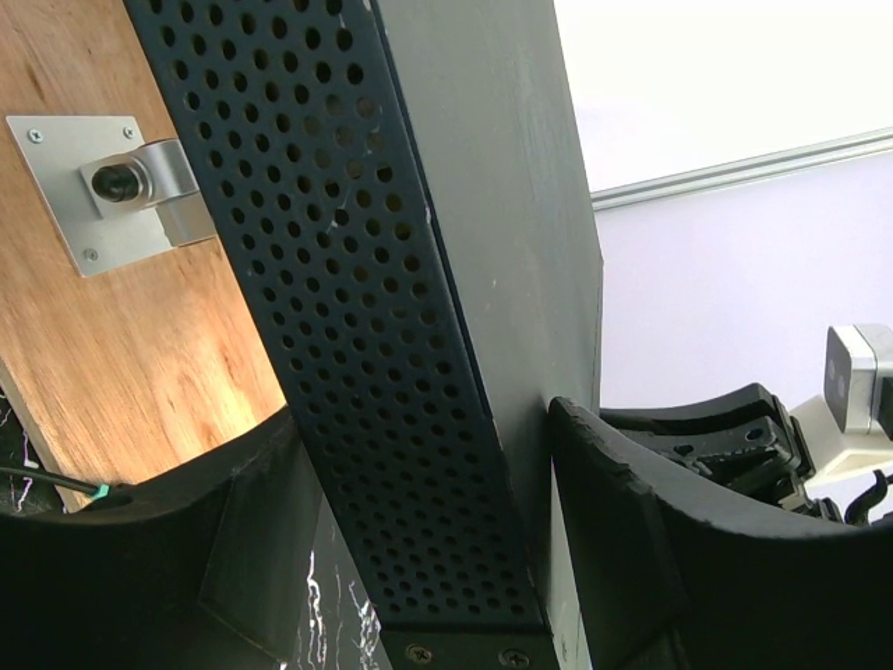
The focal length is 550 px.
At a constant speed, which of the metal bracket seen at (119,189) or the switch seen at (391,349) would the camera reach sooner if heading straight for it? the switch
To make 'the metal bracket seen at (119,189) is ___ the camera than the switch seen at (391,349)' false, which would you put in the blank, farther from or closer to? closer to
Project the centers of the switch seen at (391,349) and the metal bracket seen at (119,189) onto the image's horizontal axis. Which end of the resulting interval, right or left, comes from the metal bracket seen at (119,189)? left
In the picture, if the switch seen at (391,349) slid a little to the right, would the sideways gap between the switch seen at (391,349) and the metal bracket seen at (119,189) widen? yes
